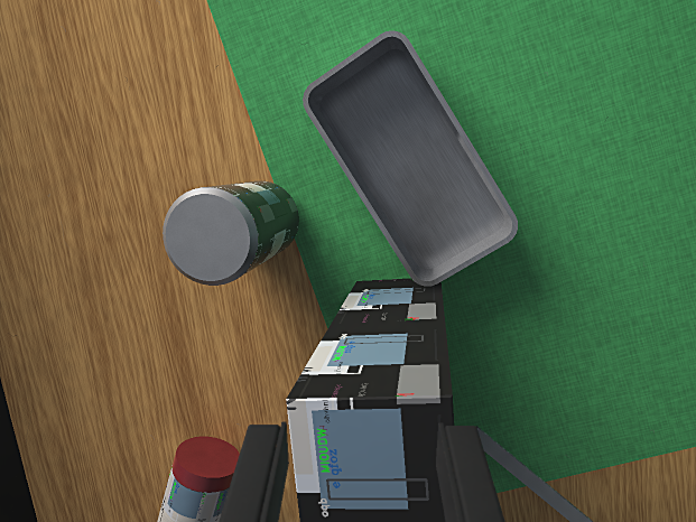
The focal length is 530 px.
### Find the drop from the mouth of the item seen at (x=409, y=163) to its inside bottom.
4 cm

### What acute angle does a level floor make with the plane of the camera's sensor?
14°

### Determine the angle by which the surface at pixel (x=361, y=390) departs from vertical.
0°

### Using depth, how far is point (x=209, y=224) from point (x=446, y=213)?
20 cm

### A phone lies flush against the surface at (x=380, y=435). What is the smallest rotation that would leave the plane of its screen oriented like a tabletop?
0°

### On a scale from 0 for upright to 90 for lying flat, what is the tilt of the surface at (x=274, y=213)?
0°

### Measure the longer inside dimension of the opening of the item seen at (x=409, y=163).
17 cm

